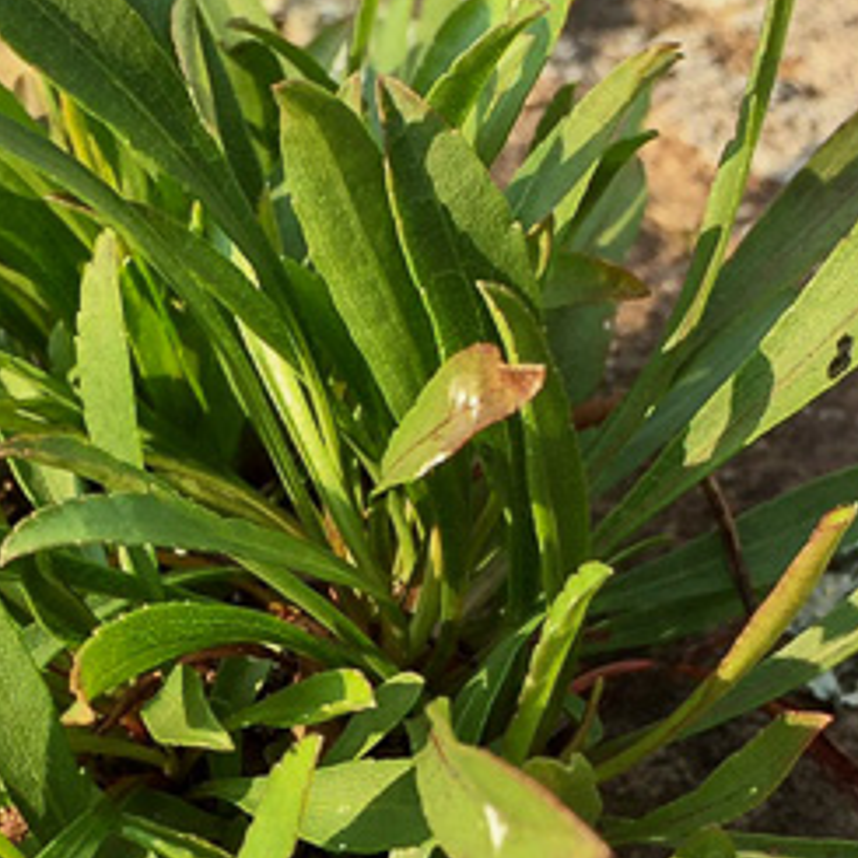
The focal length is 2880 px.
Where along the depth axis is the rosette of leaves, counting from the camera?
28 cm
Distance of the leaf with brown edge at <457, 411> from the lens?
27 cm
